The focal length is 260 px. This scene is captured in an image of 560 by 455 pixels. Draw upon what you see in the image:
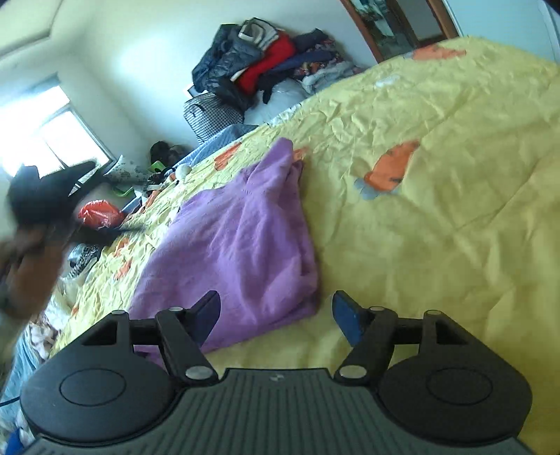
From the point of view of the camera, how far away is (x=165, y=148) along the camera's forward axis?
2.79 metres

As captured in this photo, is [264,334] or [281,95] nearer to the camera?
[264,334]

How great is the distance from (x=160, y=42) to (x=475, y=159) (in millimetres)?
2974

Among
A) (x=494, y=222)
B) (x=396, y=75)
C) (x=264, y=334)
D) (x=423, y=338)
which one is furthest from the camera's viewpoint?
(x=396, y=75)

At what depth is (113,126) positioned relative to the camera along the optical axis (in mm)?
2481

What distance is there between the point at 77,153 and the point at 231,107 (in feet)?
5.71

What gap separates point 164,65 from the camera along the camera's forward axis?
2.17 m

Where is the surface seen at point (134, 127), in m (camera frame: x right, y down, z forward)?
(-1.774, -1.337, 2.724)

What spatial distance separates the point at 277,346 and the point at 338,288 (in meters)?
0.06

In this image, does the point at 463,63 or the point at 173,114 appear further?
the point at 173,114

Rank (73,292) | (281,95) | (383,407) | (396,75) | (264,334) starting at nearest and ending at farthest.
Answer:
1. (383,407)
2. (264,334)
3. (396,75)
4. (73,292)
5. (281,95)

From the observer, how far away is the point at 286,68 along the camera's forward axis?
1.67 meters

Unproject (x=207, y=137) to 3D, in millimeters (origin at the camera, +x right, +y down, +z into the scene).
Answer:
(-557, -783, 1947)

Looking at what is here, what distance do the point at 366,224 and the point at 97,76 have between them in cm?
371.1

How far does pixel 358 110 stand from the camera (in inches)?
14.90

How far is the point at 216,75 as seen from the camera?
1.75 meters

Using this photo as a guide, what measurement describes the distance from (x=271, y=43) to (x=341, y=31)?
679mm

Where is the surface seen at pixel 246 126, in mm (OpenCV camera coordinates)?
(-130, -473, 1073)

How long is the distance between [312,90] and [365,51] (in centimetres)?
69.7

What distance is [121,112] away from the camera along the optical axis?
8.486 ft

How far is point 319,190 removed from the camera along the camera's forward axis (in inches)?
10.90

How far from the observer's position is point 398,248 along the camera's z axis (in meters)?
0.17

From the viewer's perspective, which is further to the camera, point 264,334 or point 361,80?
point 361,80
